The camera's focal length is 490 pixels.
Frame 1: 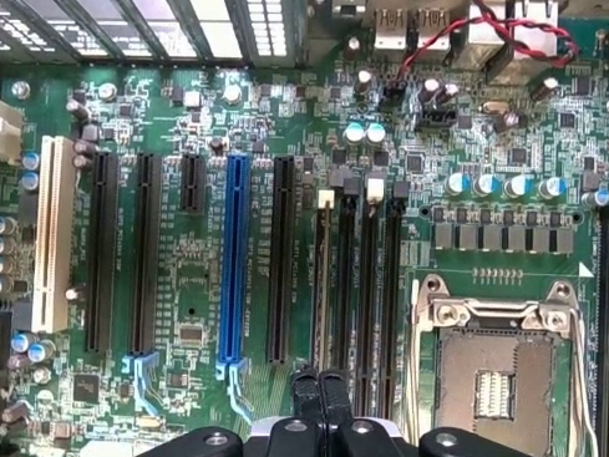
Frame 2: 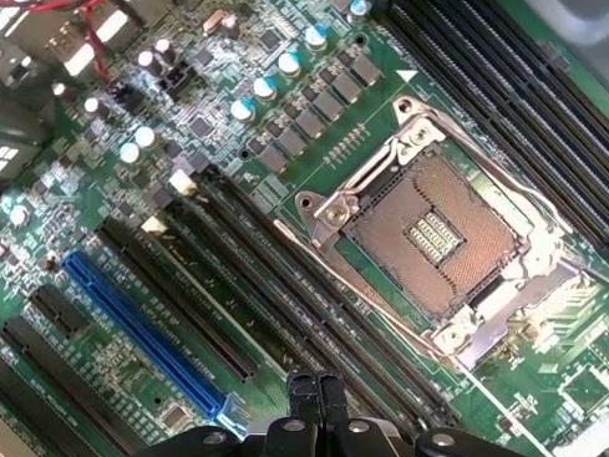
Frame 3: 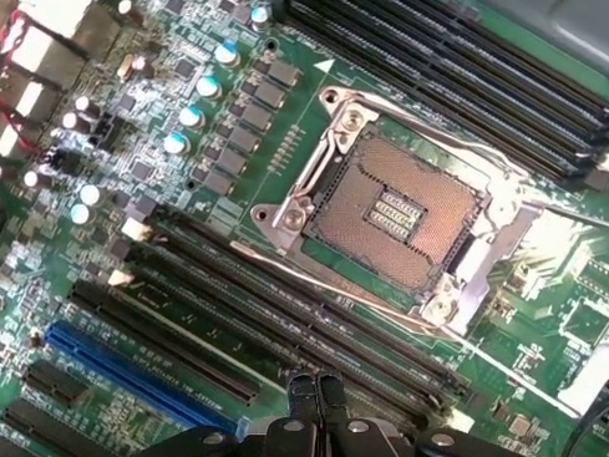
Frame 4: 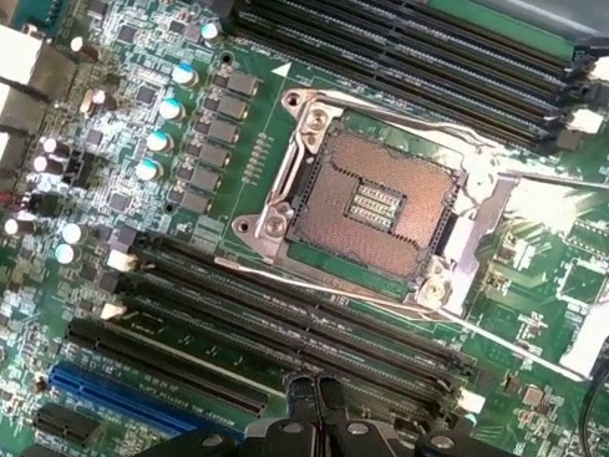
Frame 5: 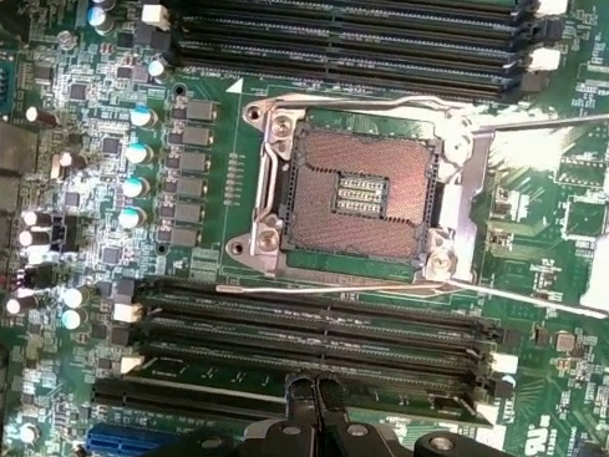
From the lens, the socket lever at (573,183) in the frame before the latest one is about 17.2 cm away.
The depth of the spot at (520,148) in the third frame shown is 20.0 cm.
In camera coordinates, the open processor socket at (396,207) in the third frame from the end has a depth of 20.5 cm.
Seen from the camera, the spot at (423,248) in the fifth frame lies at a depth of 20.1 cm.
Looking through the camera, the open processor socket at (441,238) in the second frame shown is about 20.5 cm away.
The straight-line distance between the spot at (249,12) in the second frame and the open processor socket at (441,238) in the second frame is 12.3 cm.
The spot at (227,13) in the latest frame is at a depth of 19.9 cm.
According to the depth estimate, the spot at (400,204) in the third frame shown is 20.4 cm from the camera.
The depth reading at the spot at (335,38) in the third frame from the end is 19.9 cm.
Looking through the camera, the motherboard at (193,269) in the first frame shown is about 22.0 cm away.
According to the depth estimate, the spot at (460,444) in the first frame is 10.5 cm from the camera.
